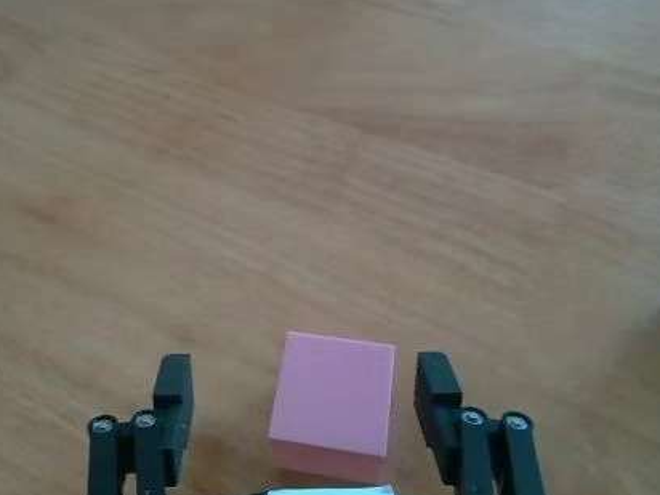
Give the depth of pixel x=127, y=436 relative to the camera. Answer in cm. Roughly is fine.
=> 14 cm.
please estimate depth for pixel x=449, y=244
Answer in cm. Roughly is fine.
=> 23 cm.
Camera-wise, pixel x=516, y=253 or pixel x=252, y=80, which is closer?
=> Pixel x=516, y=253.
